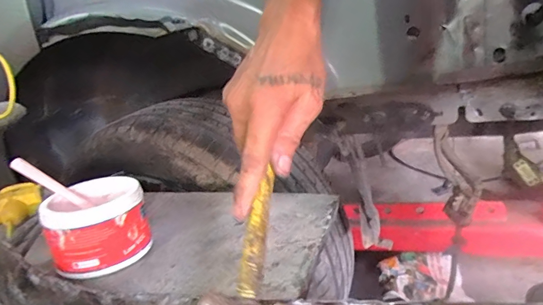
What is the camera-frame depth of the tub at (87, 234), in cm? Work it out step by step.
Edge pixels: (47, 244), (145, 213)
Actual size across the view ≈ 11.8 cm
Size in the image = √((145 − 47)² + (244 − 213)²) = 103 px
Focal length ≈ 390 px
Distance = focal length × actual size ÷ size in the image = 390 × 11.8 ÷ 103 = 44.7 cm
